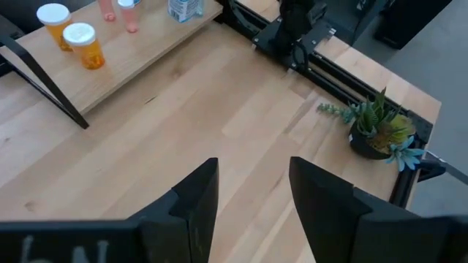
> For the orange medicine bottle at [78, 32] and the black frame bar at [61, 101], which is farther from the gripper's fingertips?
The orange medicine bottle.
> Say right or left: where are the gripper jaws relative to the white cap at [53, 13] in the photo?
Right.
> In this photo, would you say the white cap at [53, 13] is down or up from the black frame bar at [61, 101]?
Up.
